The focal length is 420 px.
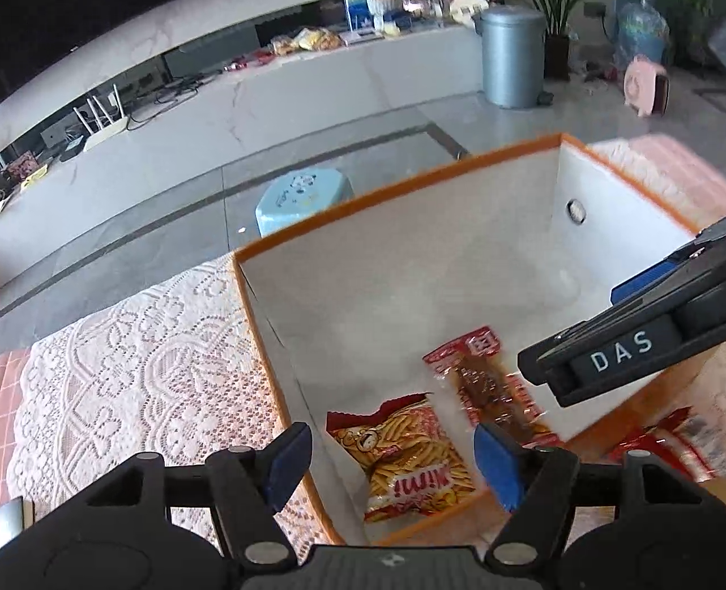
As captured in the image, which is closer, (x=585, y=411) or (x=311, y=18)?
(x=585, y=411)

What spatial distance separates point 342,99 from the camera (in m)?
1.45

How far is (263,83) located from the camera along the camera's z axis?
131.2cm

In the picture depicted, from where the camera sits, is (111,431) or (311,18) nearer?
(111,431)

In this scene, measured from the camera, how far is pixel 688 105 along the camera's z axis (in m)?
1.40

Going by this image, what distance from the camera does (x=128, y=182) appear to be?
4.499 feet

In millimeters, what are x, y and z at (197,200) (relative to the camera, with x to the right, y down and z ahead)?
(-570, -331, 1355)

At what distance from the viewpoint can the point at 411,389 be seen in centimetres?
30.6

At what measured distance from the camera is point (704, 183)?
0.42 metres

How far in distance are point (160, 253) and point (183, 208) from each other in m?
0.22

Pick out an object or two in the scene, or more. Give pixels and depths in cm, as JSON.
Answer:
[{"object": "yellow-red snack bag", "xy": [413, 462], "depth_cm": 22.0}]

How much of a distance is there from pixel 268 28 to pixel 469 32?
0.78 m

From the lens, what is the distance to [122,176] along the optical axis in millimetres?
1342

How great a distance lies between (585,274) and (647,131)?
4.541ft

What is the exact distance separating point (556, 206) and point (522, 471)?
1.115 feet

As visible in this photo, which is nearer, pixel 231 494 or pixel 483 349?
pixel 231 494

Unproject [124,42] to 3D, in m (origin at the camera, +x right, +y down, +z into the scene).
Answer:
(-0.917, -0.972, 1.198)

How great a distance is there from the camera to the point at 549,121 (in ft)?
4.41
